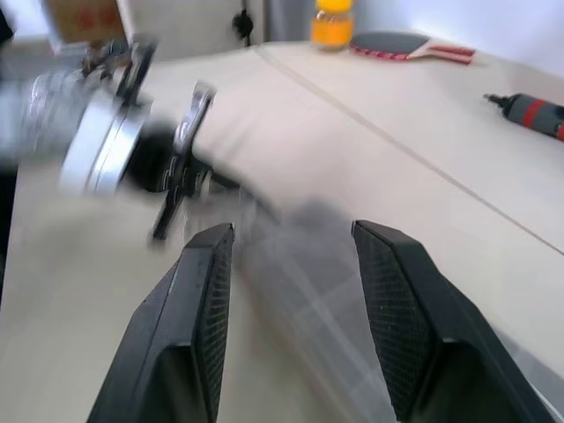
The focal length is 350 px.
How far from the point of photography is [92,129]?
0.553 feet

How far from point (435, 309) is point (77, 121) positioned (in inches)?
7.16

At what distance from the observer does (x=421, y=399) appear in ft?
0.209

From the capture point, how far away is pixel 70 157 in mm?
168

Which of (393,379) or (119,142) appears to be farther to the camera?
(119,142)

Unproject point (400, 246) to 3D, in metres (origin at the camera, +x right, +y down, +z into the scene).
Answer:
(0.027, 0.008, 0.075)

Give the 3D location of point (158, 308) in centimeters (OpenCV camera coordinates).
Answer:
(-2.2, 1.8, 6.4)

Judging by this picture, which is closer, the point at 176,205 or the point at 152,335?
the point at 152,335

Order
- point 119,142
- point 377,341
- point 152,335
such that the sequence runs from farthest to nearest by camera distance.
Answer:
point 119,142
point 377,341
point 152,335

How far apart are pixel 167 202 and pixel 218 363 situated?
0.152m

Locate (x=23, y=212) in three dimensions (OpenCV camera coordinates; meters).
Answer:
(-0.216, 0.002, 0.297)

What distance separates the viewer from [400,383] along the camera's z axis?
0.228ft

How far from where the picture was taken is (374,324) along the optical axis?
8.6 cm

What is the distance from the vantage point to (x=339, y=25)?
2.138ft

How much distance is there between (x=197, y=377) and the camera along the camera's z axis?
0.061m

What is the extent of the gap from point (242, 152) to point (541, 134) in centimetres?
35.5

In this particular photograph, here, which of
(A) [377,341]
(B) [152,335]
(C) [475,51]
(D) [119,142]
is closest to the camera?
(B) [152,335]

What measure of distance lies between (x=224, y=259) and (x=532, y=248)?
288 mm

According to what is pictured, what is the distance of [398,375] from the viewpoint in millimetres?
70

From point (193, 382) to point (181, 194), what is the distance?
0.163 meters

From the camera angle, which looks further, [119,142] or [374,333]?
[119,142]

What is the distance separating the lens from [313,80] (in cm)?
56.8
